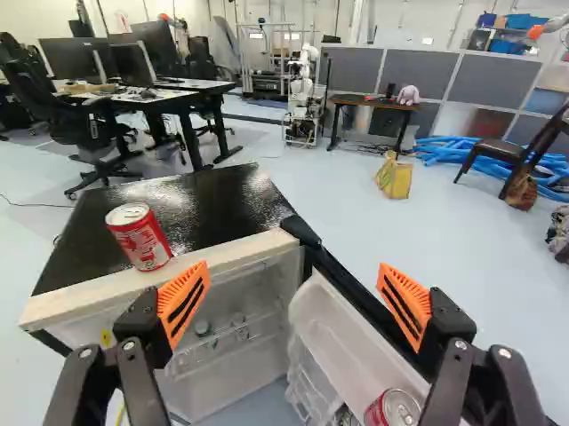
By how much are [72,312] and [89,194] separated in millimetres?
363

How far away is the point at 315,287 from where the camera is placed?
1.288 feet

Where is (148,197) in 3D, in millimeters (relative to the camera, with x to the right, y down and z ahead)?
(-358, -67, 523)

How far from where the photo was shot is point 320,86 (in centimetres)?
289.9

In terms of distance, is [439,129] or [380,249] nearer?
[380,249]

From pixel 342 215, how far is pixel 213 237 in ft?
5.023

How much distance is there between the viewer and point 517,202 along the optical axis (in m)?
1.951

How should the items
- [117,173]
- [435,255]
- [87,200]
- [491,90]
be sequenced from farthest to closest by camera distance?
[491,90] > [117,173] > [435,255] > [87,200]

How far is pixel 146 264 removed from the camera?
33.5 centimetres

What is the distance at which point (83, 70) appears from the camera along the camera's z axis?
6.414ft

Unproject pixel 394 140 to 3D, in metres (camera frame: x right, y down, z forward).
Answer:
(1.504, -1.239, 3.113)

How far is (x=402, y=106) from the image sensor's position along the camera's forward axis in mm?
2457

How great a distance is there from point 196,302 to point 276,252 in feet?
0.844

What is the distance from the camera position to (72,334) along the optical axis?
326mm

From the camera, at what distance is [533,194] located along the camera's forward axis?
1.884m

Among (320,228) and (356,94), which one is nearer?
(320,228)

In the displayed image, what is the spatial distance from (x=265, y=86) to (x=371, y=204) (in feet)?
16.223
